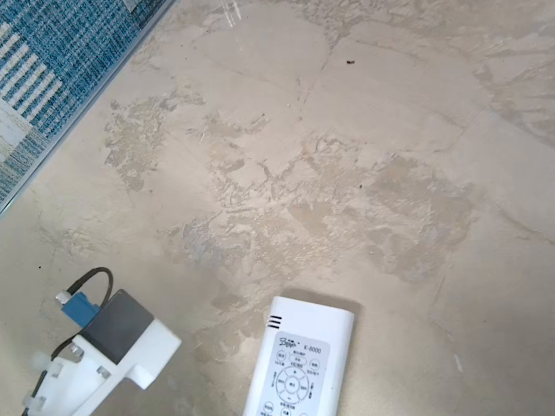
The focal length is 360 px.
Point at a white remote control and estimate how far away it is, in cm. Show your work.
Position in the image: (306, 340)
Endpoints: (253, 373), (338, 396)
Span in the image = √((338 - 253)² + (396 - 373)²) = 88 px
Physical span ≈ 5.4 cm
Depth = focal length · physical span / span in the image = 360 · 5.4 / 88 = 22.1 cm
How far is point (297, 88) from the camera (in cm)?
33.2
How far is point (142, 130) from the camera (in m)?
0.387
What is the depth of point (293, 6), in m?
0.382
